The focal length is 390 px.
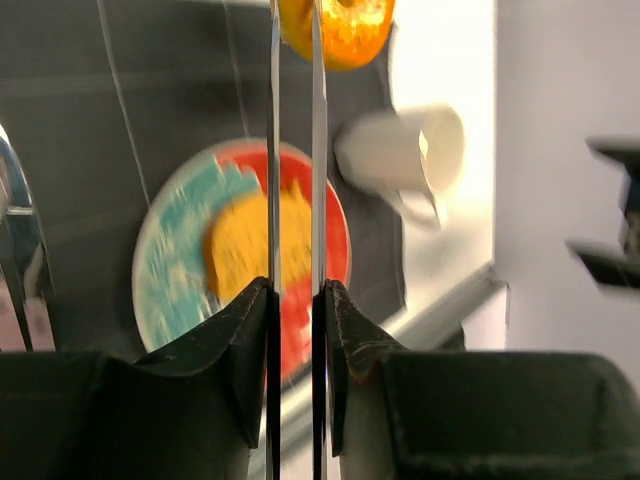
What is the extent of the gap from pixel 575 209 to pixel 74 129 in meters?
0.736

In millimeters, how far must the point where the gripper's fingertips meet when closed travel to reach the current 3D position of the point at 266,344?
26

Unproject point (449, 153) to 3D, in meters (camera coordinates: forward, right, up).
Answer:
(0.371, 0.130, 0.086)

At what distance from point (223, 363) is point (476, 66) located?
0.655 metres

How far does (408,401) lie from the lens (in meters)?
0.034

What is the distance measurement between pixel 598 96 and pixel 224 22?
0.591 metres

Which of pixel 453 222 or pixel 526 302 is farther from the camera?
pixel 526 302

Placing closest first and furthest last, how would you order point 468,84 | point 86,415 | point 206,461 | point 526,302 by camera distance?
point 86,415
point 206,461
point 468,84
point 526,302

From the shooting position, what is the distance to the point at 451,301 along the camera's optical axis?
649 mm

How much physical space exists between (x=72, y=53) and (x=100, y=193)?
8.7cm

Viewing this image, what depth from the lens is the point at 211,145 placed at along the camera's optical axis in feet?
1.029

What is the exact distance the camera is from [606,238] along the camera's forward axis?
652 millimetres

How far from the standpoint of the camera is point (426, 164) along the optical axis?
356 mm

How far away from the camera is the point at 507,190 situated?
718 millimetres

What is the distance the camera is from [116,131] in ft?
0.869

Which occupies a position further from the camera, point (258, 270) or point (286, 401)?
point (286, 401)

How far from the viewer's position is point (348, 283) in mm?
450

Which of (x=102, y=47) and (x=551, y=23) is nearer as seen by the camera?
(x=102, y=47)

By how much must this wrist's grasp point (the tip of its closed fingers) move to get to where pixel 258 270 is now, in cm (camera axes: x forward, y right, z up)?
(17.5, -3.9, -0.5)

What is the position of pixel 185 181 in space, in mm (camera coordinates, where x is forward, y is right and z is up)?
(281, -91, 45)

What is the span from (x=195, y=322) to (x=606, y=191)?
0.670 m

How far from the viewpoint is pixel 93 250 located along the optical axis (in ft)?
0.872

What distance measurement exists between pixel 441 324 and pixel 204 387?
619mm

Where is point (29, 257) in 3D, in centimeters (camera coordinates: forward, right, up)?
(24.0, -17.5, -0.8)

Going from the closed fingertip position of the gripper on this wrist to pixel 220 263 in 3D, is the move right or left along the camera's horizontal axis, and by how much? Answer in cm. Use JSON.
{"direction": "left", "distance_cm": 6.4}

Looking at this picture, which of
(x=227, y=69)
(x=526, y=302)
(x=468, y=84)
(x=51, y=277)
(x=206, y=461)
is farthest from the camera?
(x=526, y=302)

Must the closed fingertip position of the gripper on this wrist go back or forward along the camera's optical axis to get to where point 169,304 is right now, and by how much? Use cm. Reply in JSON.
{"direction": "forward", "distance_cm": 14.4}
